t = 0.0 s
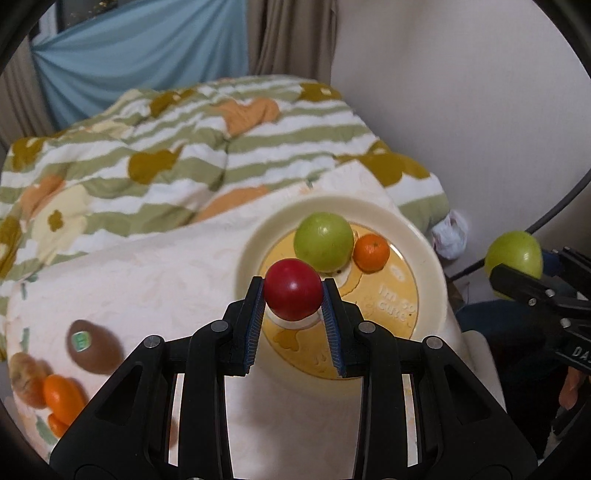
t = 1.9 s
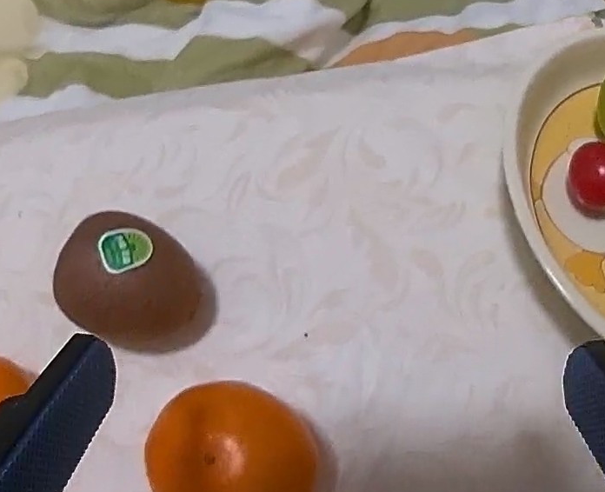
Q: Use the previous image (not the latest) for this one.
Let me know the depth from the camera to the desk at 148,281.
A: 19.6cm
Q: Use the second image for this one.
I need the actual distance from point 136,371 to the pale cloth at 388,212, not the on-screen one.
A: 13.2cm
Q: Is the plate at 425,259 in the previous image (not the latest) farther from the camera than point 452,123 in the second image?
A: no
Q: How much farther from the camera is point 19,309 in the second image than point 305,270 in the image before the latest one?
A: 12.1cm
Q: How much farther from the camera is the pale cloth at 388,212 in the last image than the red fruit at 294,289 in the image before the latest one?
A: 13.7cm
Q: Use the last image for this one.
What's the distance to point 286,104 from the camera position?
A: 27.3cm
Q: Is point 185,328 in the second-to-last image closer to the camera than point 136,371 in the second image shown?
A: yes
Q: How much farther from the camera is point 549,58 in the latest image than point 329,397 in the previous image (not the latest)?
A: 10.5cm
